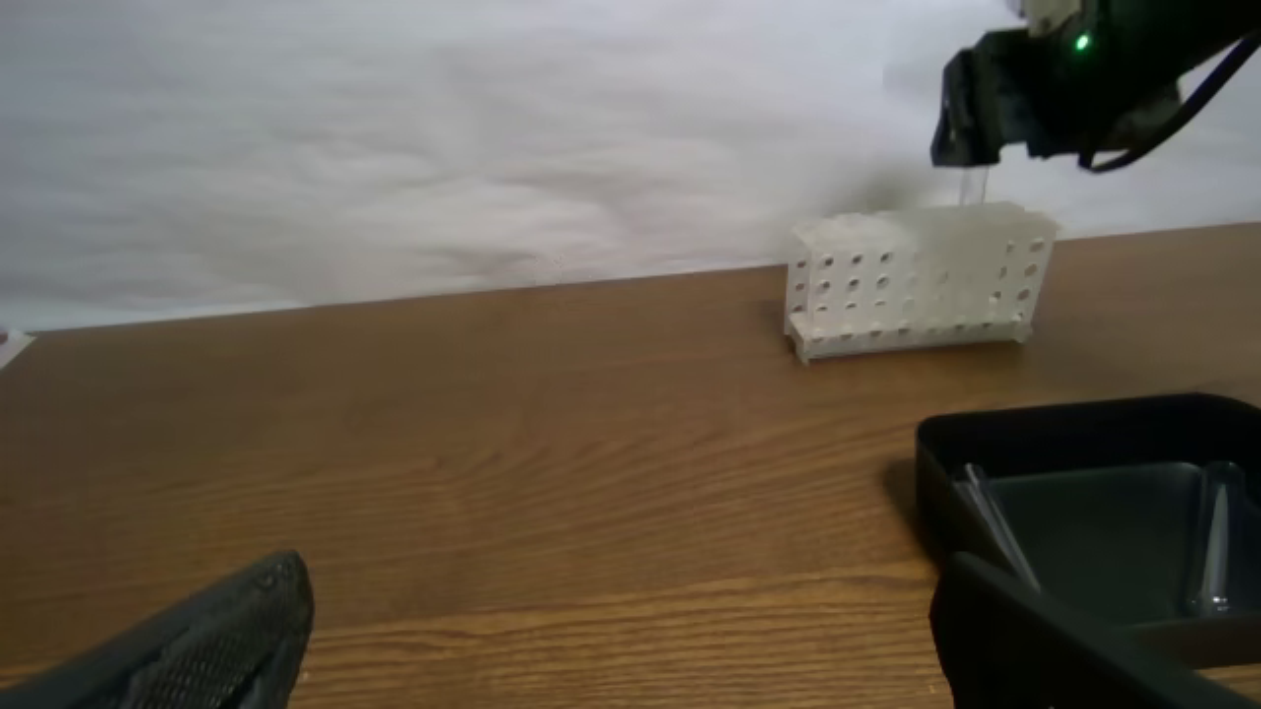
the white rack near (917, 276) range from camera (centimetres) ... 46
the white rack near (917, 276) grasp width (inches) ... 4
